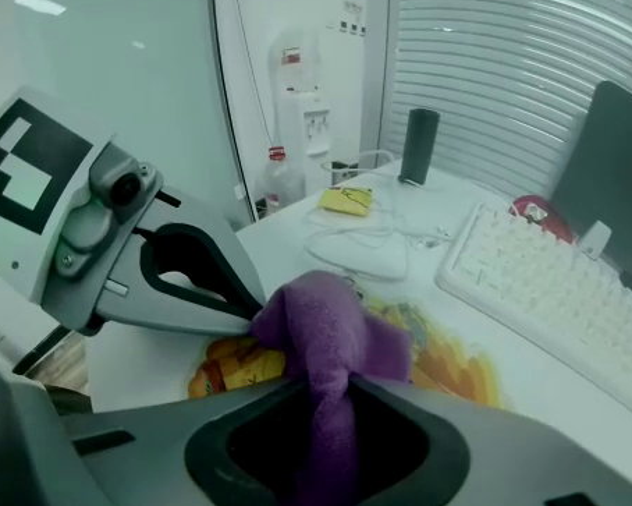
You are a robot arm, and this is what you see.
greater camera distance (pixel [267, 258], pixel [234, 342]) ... pixel [267, 258]
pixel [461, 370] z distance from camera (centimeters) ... 12
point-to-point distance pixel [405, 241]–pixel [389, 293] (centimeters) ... 8
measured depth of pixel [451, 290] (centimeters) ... 16
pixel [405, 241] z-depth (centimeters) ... 22
